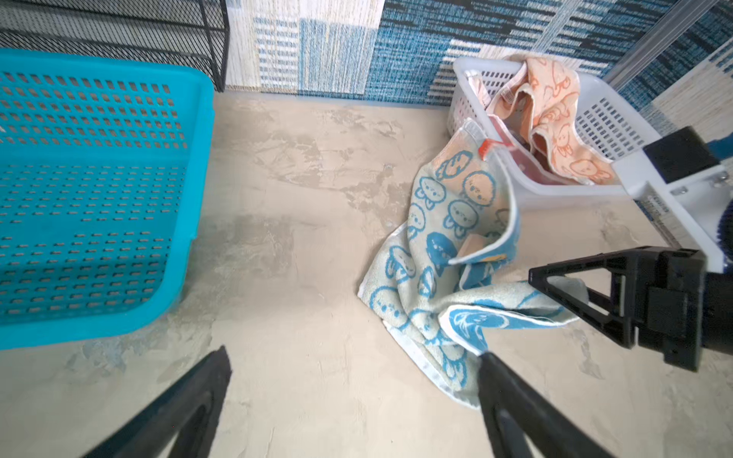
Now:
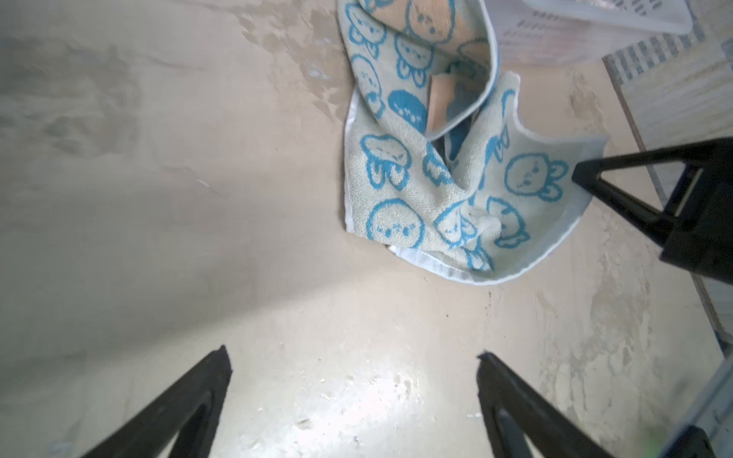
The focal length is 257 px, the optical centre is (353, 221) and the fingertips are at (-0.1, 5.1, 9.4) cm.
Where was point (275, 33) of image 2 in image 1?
[366, 201]
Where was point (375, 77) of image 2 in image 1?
[422, 219]
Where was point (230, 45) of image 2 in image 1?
[340, 210]
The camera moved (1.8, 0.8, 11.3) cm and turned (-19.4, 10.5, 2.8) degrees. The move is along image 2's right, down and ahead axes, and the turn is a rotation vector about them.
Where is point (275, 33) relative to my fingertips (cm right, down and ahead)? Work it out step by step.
In image 1: (366, 201)
Lens distortion: small, but non-square pixels can throw off triangulation
Depth by eye ≈ 23.3 cm
Right of the camera ≈ -7.1 cm
Down from the camera ≈ -16.0 cm
From the fingertips = (right, down, depth) - fingertips = (-7.1, -16.0, 23.3) - (-0.1, 5.1, 9.4) = (-7.0, -21.1, 13.9) cm
Between the fingers? no
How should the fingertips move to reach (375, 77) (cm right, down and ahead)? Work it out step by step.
In image 1: (422, 219)
Lens distortion: small, but non-square pixels can throw off triangulation
Depth by eye ≈ 26.0 cm
Right of the camera ≈ 2.3 cm
Down from the camera ≈ -13.6 cm
From the fingertips = (right, down, depth) - fingertips = (2.3, -13.6, 26.0) - (-0.1, 5.1, 9.4) = (2.4, -18.7, 16.6) cm
Between the fingers? no
